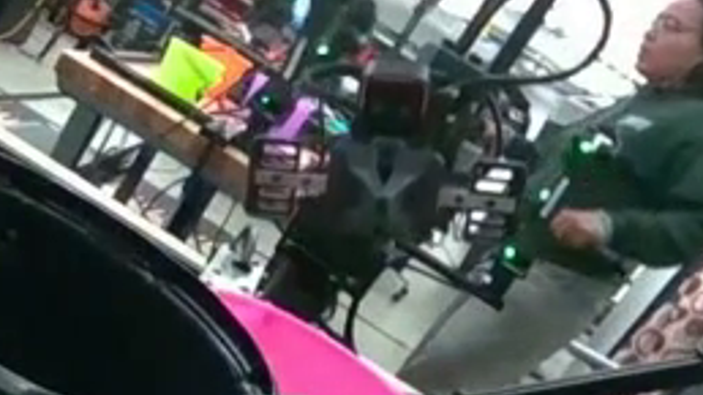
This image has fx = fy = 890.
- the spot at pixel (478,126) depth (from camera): 0.7 m
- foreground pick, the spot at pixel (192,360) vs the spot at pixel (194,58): The spot at pixel (192,360)
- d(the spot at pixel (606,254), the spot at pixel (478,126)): 1.3 m
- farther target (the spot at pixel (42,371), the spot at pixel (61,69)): The spot at pixel (61,69)
